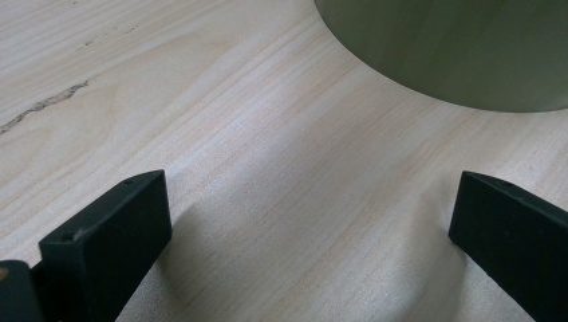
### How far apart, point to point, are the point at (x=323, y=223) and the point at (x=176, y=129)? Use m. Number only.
0.068

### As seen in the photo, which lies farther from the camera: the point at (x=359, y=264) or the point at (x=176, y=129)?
point at (x=176, y=129)

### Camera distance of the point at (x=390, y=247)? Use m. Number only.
0.095

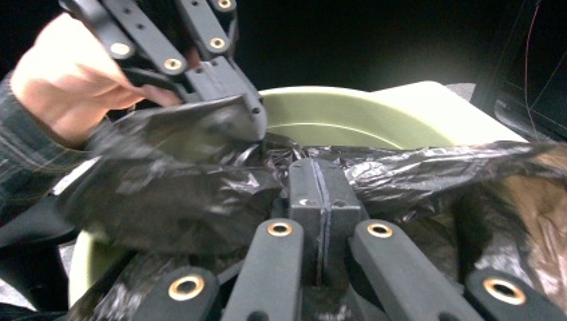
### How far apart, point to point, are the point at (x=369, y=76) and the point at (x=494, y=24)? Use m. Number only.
0.584

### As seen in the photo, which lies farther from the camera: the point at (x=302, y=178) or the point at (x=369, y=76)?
point at (x=369, y=76)

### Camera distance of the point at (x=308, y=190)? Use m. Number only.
0.091

